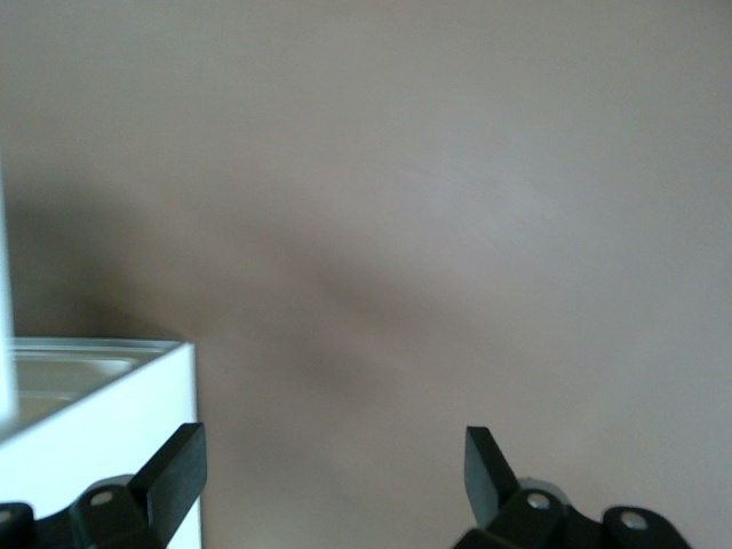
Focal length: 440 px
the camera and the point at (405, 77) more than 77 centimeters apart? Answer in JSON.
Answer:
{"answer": false}
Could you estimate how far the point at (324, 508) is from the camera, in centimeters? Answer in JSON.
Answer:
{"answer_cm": 49.9}
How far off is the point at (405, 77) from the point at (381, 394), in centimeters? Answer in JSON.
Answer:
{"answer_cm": 32.1}
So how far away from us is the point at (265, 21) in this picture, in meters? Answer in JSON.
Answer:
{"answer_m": 0.429}
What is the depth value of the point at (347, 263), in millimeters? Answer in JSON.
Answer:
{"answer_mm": 456}
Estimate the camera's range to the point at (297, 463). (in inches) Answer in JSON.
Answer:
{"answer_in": 19.5}
